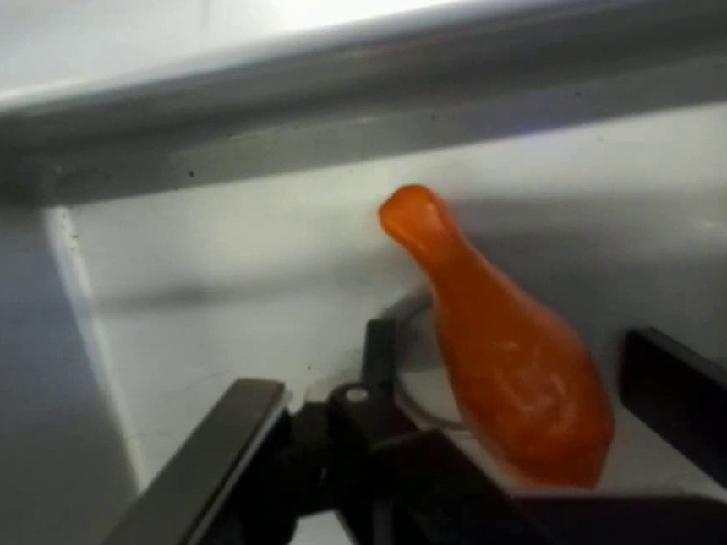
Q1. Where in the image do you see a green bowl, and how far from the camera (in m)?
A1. No green bowl in view, so I can't say.

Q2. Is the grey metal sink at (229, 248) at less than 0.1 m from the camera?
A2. nope

